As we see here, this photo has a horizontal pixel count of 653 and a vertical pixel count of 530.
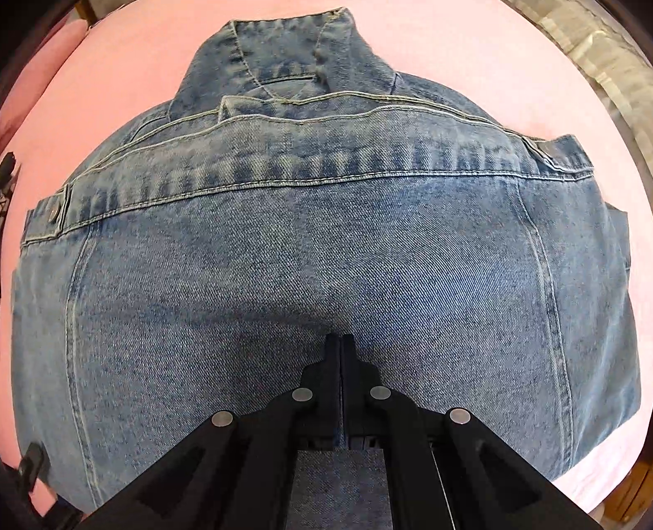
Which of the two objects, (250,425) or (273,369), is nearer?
(250,425)

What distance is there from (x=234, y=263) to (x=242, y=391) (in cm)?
6.7

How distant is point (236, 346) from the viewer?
0.120 metres

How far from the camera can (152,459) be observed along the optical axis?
0.093m

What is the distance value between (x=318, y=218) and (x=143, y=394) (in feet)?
0.488

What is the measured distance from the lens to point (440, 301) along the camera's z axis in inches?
5.38

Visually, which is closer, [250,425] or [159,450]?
[250,425]

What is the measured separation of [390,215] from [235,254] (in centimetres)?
9.2

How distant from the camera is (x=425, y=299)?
0.136 metres

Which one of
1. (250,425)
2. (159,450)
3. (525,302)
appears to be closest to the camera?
(250,425)

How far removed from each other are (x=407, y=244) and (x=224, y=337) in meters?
0.113

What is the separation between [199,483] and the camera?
0.127 feet

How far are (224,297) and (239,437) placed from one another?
7.6cm

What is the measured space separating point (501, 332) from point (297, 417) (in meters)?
0.141

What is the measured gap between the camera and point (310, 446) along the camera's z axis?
0.064 meters

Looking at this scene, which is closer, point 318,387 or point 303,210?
point 318,387

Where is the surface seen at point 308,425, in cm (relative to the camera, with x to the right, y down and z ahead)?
(-0.6, 4.9, 6.8)

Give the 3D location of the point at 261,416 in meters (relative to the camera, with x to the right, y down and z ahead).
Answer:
(-0.021, 0.047, 0.068)

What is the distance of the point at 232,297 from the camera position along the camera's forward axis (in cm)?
12.5

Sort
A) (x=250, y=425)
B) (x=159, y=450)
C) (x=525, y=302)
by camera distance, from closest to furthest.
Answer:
(x=250, y=425)
(x=159, y=450)
(x=525, y=302)

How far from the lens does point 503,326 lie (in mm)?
136

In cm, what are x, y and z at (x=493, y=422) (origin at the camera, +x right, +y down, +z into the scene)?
(11.4, 10.4, 12.1)

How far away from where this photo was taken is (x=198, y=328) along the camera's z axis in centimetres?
12.0
